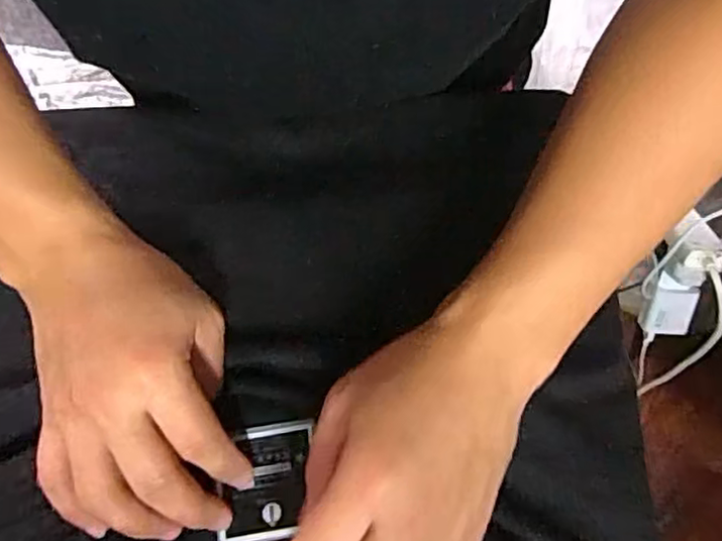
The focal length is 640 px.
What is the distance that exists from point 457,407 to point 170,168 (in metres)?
0.229

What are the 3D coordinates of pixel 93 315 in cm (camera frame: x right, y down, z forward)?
(-12.0, 1.9, 30.0)

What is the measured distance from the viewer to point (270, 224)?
39.3 cm

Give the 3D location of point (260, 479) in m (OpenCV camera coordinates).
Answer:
(-0.050, 0.105, 0.342)

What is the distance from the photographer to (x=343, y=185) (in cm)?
40.1

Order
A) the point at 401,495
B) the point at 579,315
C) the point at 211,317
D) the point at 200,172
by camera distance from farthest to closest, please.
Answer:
the point at 200,172
the point at 211,317
the point at 579,315
the point at 401,495

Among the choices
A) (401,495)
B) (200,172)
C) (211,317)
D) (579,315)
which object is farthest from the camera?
(200,172)

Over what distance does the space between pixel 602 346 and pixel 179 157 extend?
270mm

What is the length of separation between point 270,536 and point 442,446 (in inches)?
4.63

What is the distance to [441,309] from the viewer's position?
0.297 metres

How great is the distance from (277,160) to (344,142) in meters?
0.044

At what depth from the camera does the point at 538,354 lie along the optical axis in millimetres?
288

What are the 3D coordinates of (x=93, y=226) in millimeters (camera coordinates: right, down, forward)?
(-127, -22, 313)

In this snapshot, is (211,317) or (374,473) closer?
(374,473)

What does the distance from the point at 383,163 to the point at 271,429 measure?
17.1 cm

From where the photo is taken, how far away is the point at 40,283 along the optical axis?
309 mm

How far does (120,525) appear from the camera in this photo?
312mm

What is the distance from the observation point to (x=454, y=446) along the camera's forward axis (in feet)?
0.890

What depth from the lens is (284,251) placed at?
394 millimetres

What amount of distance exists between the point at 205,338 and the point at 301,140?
5.45 inches

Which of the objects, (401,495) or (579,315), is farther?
(579,315)

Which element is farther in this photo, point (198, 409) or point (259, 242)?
point (259, 242)

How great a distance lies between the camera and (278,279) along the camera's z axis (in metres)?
0.391
